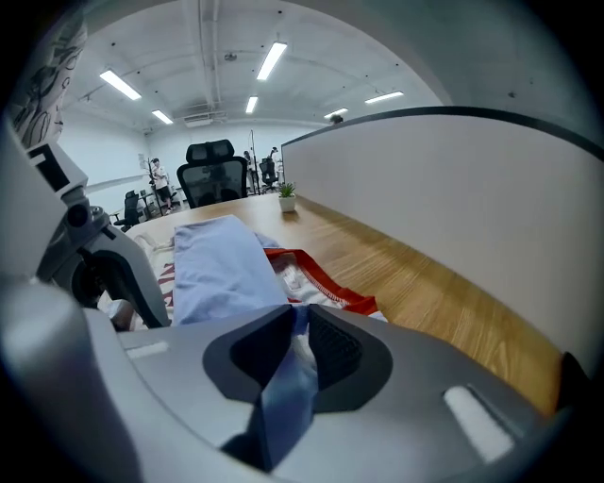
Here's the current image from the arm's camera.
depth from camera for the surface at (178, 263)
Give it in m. 0.183 m
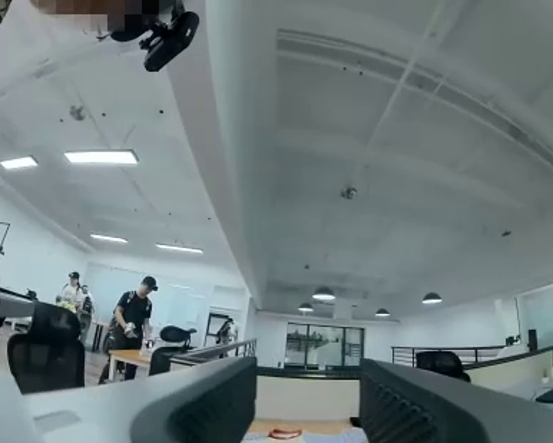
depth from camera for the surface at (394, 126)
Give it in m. 2.354 m
